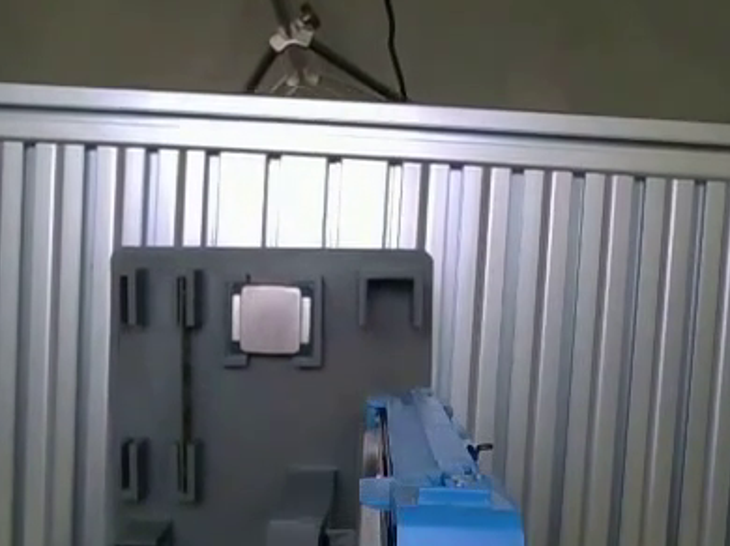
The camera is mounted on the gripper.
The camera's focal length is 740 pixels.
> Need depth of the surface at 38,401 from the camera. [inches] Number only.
18.7
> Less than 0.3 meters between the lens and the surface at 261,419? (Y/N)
N
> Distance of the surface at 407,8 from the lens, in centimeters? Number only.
130.0
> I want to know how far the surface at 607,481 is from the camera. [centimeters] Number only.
47.6
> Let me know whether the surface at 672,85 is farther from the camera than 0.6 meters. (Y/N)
Y
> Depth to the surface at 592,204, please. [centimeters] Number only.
48.3
